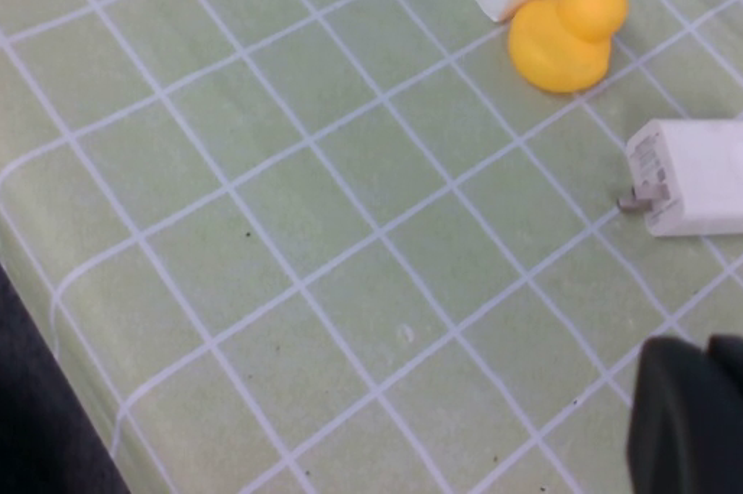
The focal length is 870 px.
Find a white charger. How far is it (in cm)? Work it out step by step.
Location: (707, 178)
Edges: (709, 120), (709, 234)
Apparent span = 234 - 120 = 114 px
Actual span ~ 5.0 cm
Depth = focal length * actual span / apparent span = 870 * 5.0 / 114 = 38.2 cm
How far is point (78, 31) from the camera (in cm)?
36.6
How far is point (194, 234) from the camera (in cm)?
33.9
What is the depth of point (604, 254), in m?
0.377
